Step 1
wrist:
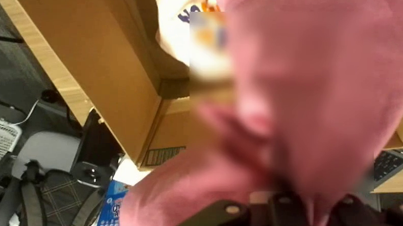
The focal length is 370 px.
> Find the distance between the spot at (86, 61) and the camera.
about 58.7 cm
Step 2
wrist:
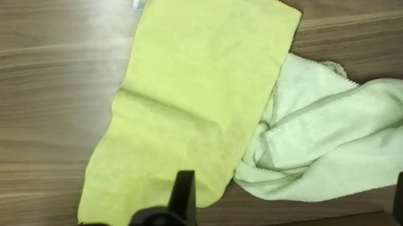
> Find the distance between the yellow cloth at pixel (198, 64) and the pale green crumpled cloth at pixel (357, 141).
about 19.5 cm
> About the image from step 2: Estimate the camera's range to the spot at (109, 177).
about 45.2 cm
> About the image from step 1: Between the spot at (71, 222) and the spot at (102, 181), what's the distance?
about 77.5 cm
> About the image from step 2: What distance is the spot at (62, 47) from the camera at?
about 43.5 cm
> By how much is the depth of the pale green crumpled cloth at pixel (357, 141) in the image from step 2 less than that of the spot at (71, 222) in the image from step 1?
117.9 cm
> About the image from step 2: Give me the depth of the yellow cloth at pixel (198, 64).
about 41.2 cm
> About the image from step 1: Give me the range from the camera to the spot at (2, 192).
about 150.9 cm
